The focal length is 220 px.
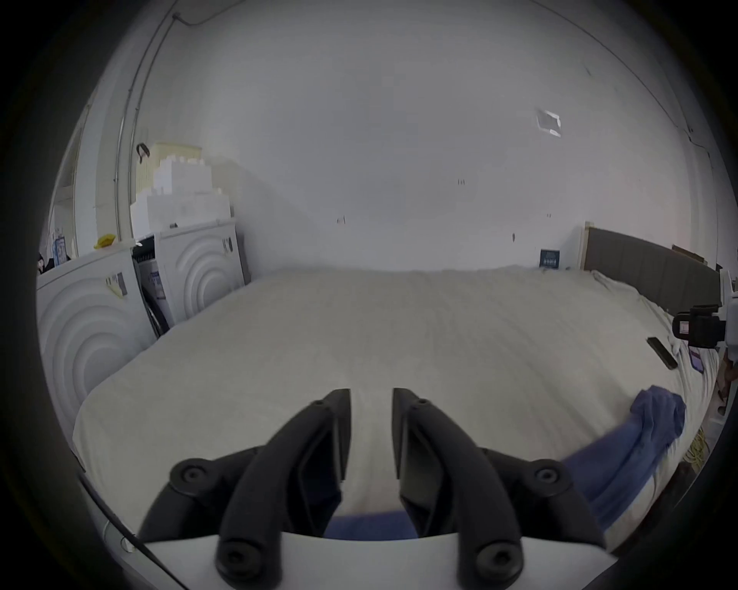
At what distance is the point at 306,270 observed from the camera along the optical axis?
1158mm

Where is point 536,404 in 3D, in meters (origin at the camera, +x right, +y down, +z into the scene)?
(0.279, 0.182, 0.266)

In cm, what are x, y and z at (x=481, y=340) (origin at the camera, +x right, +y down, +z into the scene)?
(25.8, 10.3, 45.7)

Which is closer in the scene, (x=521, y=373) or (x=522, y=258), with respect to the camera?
(x=521, y=373)

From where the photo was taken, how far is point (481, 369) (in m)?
0.371

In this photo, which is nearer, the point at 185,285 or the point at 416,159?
the point at 185,285

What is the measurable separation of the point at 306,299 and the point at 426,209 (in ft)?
2.515

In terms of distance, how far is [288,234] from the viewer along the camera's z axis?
1157mm

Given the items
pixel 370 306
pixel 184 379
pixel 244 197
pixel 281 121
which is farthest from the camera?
pixel 244 197

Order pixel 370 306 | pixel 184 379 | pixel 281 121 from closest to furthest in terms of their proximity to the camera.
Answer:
pixel 184 379 → pixel 370 306 → pixel 281 121

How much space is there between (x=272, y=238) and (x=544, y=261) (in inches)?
66.47

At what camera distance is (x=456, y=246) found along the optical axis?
111.3 centimetres

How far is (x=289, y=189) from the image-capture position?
1065mm

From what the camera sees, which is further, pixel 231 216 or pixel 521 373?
pixel 231 216

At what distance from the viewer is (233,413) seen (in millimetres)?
281

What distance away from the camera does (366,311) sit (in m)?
0.634

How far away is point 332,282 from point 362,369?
57.1cm

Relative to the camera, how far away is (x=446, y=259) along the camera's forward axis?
3.748 feet

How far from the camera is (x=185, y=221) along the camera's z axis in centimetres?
70.2

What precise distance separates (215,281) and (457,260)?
1266 millimetres

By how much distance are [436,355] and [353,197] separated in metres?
0.932

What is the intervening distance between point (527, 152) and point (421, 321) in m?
1.244

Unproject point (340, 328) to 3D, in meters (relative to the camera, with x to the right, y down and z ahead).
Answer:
(-0.072, 0.083, 0.540)
